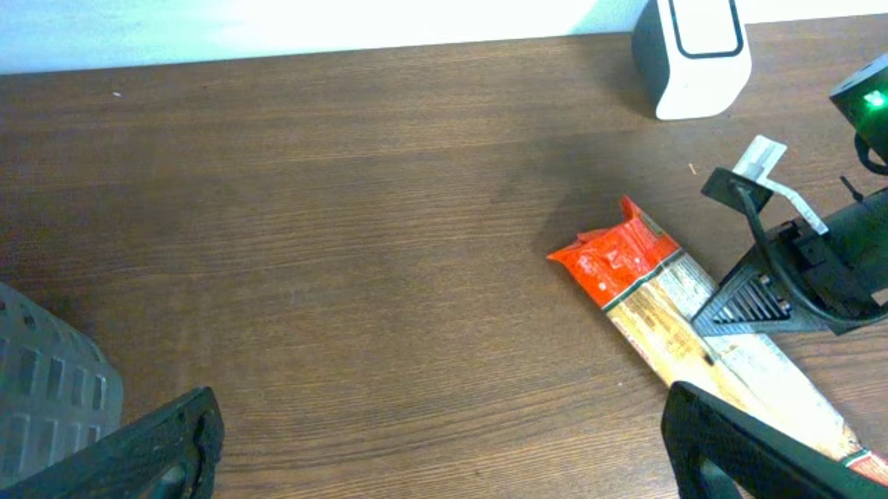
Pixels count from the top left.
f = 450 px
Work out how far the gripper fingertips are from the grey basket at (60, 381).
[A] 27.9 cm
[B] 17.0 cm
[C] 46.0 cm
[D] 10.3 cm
[A]
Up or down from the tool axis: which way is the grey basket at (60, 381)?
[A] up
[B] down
[B]
